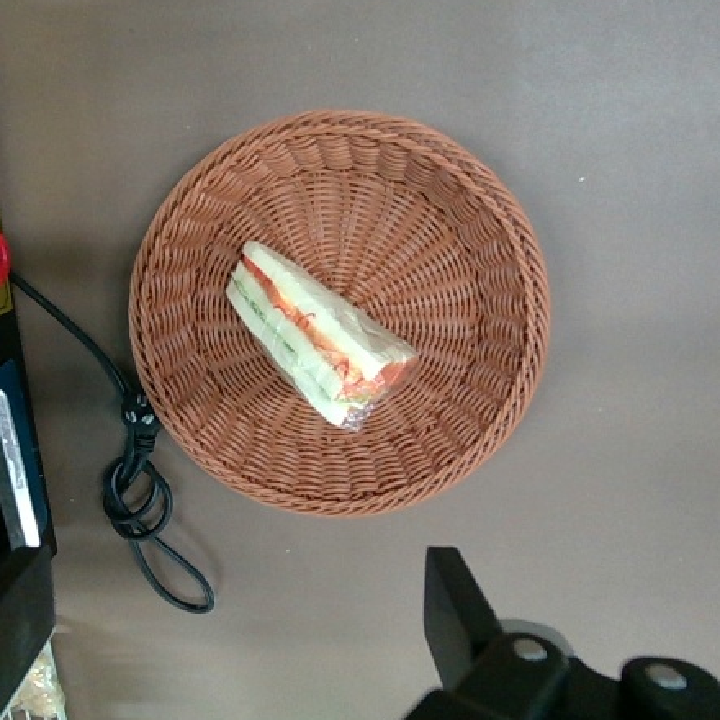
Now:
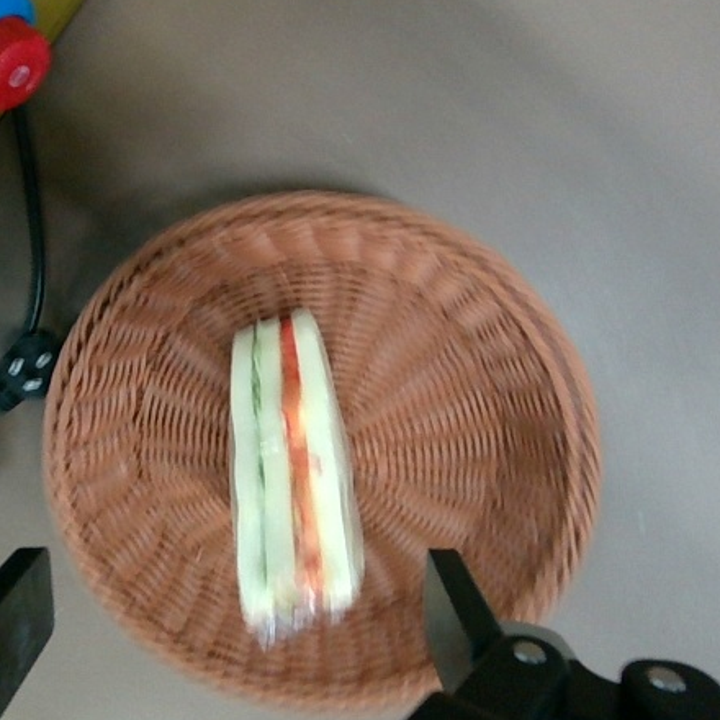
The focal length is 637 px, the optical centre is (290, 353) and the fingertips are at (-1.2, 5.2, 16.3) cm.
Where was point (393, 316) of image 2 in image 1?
[305, 200]
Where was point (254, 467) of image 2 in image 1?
[281, 346]
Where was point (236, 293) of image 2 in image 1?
[207, 268]
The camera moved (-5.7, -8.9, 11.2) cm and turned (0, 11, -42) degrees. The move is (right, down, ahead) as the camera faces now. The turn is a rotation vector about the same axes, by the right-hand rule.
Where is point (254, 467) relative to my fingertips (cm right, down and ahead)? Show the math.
Match in image 1: (281, 346)
Lens distortion: small
Corrected for the turn = (281, 346) rotated by (0, -11, 42) degrees = (175, 298)
Parallax in y = 298 - 467 = -169 px
Pixels from centre = 298 - 353 = -55 px
Depth = (focal length × move down - pixels from centre × move ahead) / parallax = (637 × (-8.9) - (-55) × 11.2) / (-169) = (-5669.3 - (-616)) / (-169) = -5053.3 / (-169) = 29.9 cm
Right of the camera = (x - centre x) × depth / focal length = (254 - 290) × 29.9 / 637 = -1.7 cm
Down from the camera = (y - centre y) × depth / focal length = (467 - 353) × 29.9 / 637 = 5.4 cm
From the fingertips = (right, down, depth) - fingertips = (-1.7, 5.4, 29.9) - (-1.2, 5.2, 16.3) = (-0.5, 0.2, 13.6) cm
Between the fingers? no
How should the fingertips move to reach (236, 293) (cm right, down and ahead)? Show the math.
Match in image 1: (207, 268)
Lens distortion: small
Corrected for the turn = (207, 268) rotated by (0, -11, 42) degrees = (172, 187)
Parallax in y = 187 - 293 = -106 px
Pixels from centre = 187 - 353 = -166 px
Depth = (focal length × move down - pixels from centre × move ahead) / parallax = (637 × (-8.9) - (-166) × 11.2) / (-106) = (-5669.3 - (-1859.2)) / (-106) = -3810.1 / (-106) = 35.9 cm
Right of the camera = (x - centre x) × depth / focal length = (236 - 290) × 35.9 / 637 = -3.0 cm
Down from the camera = (y - centre y) × depth / focal length = (293 - 353) × 35.9 / 637 = -3.4 cm
From the fingertips = (right, down, depth) - fingertips = (-3.0, -3.4, 35.9) - (-1.2, 5.2, 16.3) = (-1.8, -8.6, 19.6) cm
Between the fingers? no
